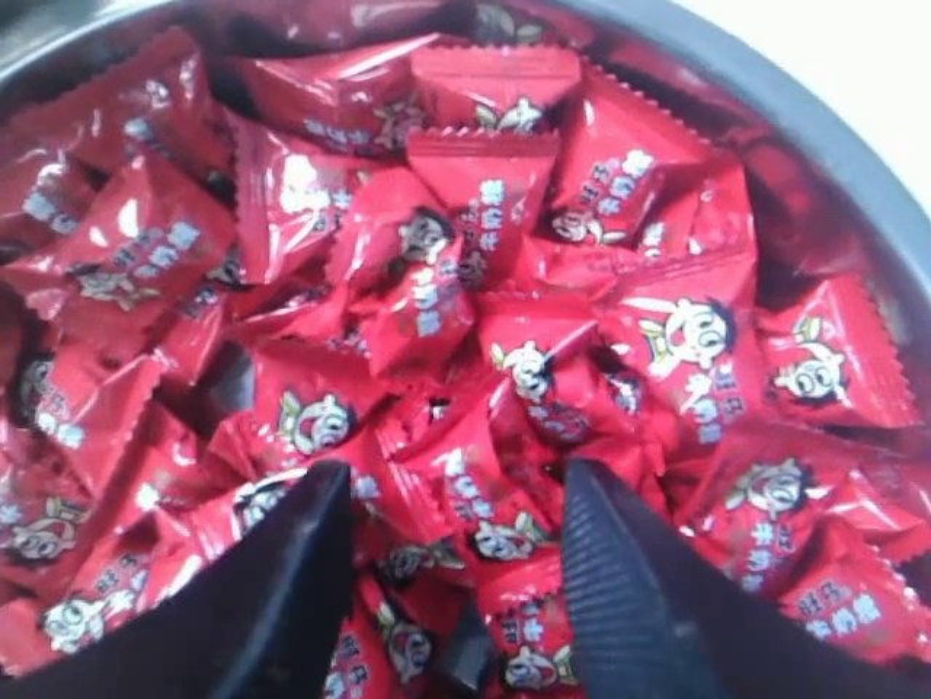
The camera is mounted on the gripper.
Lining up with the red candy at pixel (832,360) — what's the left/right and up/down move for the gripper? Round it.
right 7 cm, up 2 cm
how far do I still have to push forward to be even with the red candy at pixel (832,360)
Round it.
2 cm
